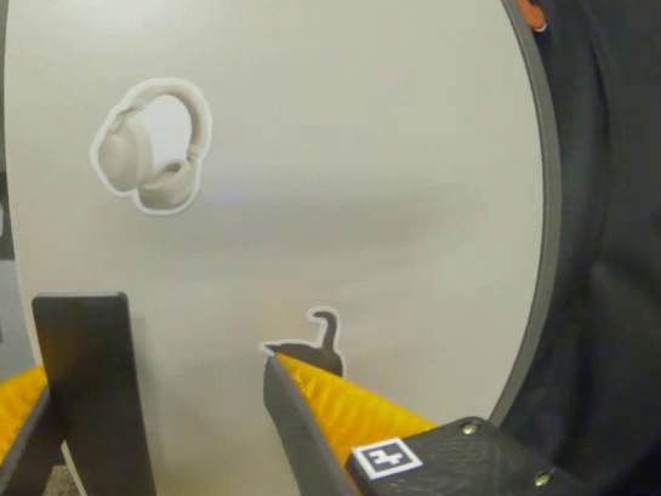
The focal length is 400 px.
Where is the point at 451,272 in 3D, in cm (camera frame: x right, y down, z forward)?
(5.7, 1.3, 17.5)

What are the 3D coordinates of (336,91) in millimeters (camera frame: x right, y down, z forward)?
(6, -65, 137)

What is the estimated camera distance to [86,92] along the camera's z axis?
101 mm

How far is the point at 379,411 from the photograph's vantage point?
0.112 meters

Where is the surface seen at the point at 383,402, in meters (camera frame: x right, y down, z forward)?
(0.022, 0.055, 0.118)

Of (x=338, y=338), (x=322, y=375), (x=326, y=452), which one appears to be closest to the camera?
(x=326, y=452)

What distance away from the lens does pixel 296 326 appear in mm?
151

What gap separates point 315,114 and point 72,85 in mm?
89

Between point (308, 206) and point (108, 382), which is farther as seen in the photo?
point (308, 206)

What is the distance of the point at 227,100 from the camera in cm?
12.2

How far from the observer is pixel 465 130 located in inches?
6.44

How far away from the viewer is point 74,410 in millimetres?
101

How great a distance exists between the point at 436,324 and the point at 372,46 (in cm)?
13.7

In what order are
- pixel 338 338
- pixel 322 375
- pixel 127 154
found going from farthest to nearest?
pixel 338 338
pixel 322 375
pixel 127 154

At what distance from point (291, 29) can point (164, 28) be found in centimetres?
4.8

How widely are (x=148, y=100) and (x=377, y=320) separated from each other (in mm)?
133

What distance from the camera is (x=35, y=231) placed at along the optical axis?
104 mm

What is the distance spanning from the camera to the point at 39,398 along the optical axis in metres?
0.089

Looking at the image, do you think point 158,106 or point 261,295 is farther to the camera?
point 261,295

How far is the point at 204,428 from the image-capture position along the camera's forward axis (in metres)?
0.149

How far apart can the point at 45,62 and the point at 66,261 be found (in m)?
0.083

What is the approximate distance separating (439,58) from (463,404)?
200 millimetres

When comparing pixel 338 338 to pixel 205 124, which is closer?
pixel 205 124
